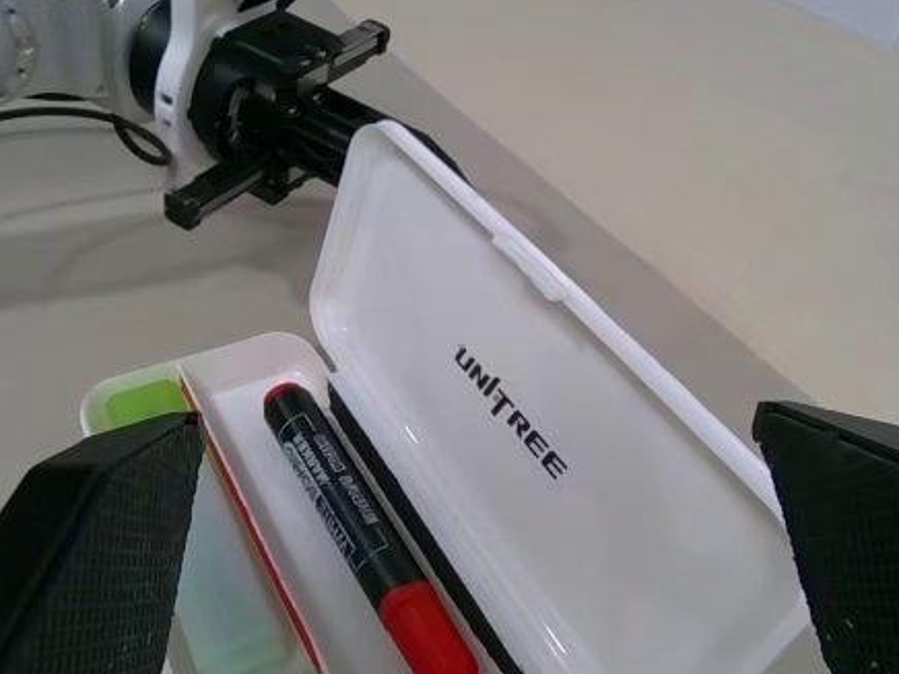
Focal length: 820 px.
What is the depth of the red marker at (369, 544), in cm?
24.9
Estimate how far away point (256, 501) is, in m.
0.277
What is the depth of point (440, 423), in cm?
25.9
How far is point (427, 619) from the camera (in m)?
0.233
